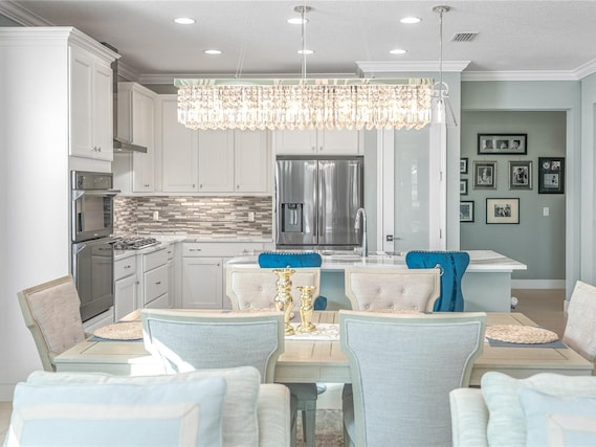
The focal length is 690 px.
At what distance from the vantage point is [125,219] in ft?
24.1

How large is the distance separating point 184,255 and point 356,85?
141 inches

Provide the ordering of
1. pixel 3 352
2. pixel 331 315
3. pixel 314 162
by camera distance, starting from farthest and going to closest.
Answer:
pixel 314 162 → pixel 3 352 → pixel 331 315

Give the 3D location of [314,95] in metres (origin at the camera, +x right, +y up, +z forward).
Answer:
(0.10, 0.75, 4.06)

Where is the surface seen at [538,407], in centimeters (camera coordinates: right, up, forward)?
(54, -41, 155)

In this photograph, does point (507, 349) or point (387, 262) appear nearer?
point (507, 349)

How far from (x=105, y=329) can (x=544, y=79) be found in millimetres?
5567

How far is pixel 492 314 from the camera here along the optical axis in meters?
3.57

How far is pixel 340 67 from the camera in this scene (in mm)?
6846

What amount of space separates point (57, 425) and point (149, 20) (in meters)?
3.92

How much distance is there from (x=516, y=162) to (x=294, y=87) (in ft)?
19.9

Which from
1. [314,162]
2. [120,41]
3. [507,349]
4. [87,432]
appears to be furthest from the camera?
[314,162]

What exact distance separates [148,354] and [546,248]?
776 centimetres

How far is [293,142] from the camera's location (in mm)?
7055

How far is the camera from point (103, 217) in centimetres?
489

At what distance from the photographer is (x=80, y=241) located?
4.48 m

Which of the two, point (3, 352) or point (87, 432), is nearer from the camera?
point (87, 432)

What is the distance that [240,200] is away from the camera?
7.65 m

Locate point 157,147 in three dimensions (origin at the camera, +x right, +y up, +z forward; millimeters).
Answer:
(-1480, 807, 7270)

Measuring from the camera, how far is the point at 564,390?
5.45 ft

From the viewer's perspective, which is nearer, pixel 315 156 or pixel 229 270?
pixel 229 270

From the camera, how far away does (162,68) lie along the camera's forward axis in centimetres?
693

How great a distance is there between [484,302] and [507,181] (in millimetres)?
4831
